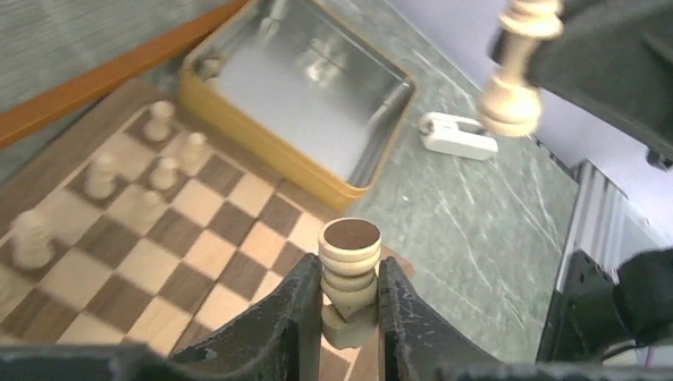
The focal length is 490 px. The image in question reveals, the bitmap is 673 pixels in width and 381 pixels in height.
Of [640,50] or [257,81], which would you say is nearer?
[640,50]

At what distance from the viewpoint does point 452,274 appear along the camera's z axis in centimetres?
49.6

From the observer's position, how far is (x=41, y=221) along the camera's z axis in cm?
30.2

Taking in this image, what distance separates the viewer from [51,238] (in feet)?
1.05

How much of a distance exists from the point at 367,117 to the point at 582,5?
41.5 cm

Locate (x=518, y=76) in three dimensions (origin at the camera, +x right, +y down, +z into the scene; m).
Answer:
(0.048, -0.030, 0.127)

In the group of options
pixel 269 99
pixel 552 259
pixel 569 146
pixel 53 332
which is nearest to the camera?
pixel 53 332

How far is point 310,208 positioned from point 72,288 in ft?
0.61

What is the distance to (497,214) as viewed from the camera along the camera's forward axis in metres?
0.57

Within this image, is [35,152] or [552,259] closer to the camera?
[35,152]

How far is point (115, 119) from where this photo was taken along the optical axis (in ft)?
1.24

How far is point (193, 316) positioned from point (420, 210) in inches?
10.60

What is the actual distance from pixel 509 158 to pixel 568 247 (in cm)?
13.9

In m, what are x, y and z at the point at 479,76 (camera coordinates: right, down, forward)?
(0.216, -0.171, 0.727)

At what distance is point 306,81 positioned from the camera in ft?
1.73

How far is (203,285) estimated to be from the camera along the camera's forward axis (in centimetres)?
34.9

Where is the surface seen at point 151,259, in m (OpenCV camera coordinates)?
(-0.125, 0.047, 0.342)

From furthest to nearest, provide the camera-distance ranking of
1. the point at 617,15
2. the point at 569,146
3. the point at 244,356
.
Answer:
the point at 569,146, the point at 617,15, the point at 244,356

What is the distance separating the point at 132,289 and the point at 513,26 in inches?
11.48

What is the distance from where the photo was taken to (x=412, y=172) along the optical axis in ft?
1.77

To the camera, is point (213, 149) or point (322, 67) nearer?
point (213, 149)

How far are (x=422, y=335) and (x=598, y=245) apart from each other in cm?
65.7

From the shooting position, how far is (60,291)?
30.8 centimetres
